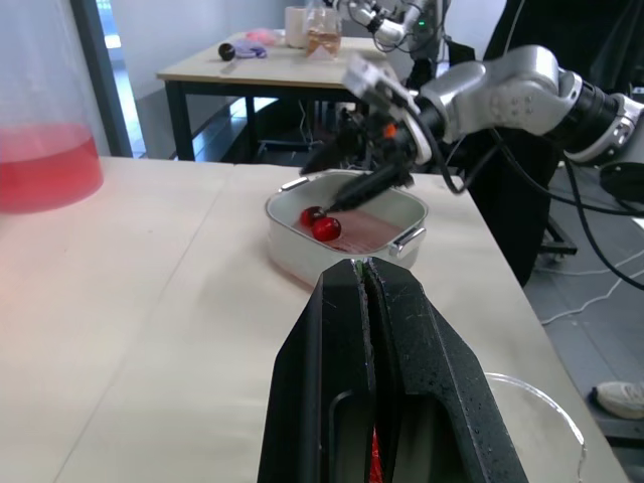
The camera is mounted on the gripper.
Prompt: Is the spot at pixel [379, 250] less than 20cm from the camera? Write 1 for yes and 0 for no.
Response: 0

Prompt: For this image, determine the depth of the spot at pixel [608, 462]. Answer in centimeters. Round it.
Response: The spot at pixel [608, 462] sits about 28cm away.

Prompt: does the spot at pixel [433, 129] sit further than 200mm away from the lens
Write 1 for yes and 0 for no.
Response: 1

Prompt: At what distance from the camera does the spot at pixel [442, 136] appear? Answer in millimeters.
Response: 389mm or so.

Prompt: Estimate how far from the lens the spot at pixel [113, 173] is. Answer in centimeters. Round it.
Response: That's 66cm.

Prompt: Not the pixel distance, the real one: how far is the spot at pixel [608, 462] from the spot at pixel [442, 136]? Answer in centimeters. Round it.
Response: Around 29cm.

